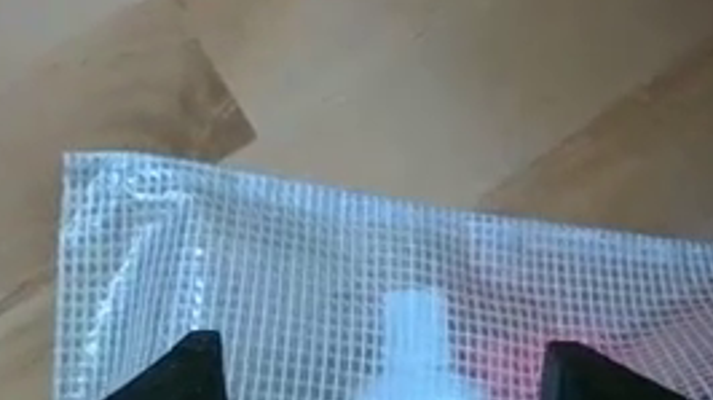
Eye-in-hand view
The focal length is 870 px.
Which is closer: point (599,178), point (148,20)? Point (148,20).
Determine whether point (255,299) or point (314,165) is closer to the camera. Point (255,299).
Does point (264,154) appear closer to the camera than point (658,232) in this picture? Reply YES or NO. YES.
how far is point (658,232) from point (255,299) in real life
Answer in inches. 5.5 inches.
